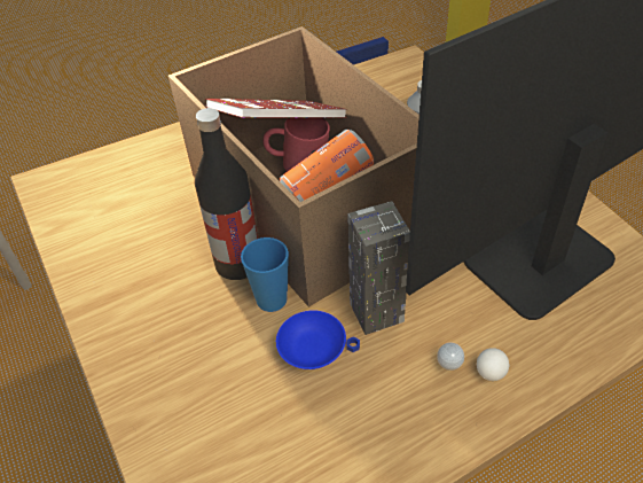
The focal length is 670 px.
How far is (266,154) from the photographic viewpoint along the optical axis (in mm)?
1304

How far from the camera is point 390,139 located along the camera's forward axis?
1112mm

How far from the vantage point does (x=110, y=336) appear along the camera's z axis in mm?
1040

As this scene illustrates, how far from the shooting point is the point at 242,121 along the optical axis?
1250 mm

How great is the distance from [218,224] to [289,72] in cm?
38.3

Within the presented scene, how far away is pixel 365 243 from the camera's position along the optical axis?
2.847 ft

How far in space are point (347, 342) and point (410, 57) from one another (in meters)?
0.79

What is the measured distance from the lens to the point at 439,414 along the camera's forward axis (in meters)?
0.92

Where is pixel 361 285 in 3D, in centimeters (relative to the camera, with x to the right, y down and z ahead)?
(5.7, 6.2, 94.7)

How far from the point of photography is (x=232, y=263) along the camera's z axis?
3.512 feet

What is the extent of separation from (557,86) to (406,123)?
0.30 metres

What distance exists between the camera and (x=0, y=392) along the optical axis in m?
1.96

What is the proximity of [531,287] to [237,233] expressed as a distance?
18.49 inches

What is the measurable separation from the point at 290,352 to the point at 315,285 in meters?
0.11

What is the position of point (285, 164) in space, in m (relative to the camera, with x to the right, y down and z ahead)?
(-0.062, -0.136, 1.198)

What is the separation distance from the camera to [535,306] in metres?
1.02

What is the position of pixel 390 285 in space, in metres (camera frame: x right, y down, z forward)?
(0.097, 0.062, 0.946)
